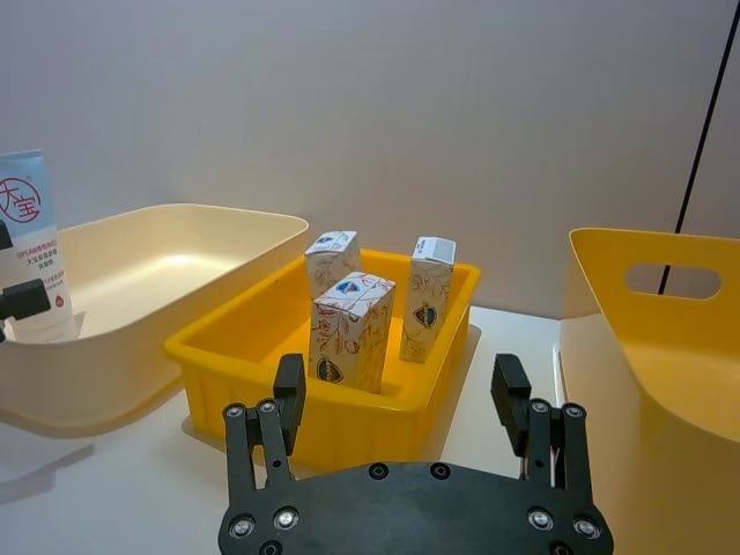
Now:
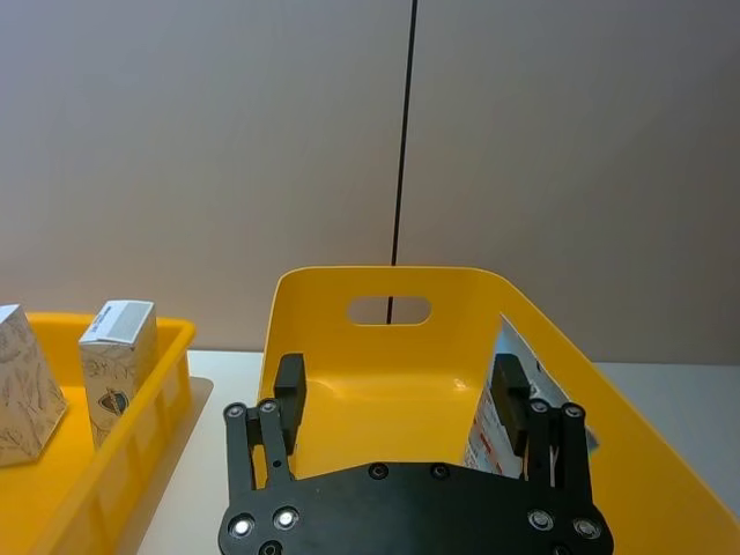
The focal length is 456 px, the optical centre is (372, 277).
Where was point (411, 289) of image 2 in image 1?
[700, 260]
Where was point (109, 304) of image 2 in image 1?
[422, 239]
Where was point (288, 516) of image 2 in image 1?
on the gripper
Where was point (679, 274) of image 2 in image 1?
out of view
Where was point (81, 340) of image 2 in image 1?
[413, 257]
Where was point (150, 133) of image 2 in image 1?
[458, 105]
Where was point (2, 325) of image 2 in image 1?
[352, 243]
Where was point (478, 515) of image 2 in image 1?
on the gripper
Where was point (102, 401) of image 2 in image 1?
[416, 313]
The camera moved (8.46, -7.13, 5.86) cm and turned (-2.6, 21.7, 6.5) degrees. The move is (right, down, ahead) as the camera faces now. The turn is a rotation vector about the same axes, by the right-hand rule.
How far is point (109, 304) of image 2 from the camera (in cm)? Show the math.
In image 1: (422, 239)
Lens distortion: small
With the camera's turn undone = (422, 239) rotated by (2.6, -21.7, -6.5) degrees = (240, 221)
Parallax in x = 240 - 109 = 131 px
Pixels from centre = 240 - 372 = -132 px
Depth = (focal length * move right - pixels from centre * move ahead) / parallax = (456 * 8.46 - (-132) * 5.86) / 131 = (3857.76 - (-773.52)) / 131 = 4631.28 / 131 = 35.4 cm
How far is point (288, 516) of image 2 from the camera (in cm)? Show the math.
In image 1: it moves with the camera, so can't triangulate
Depth by eye ≈ 11.2 cm
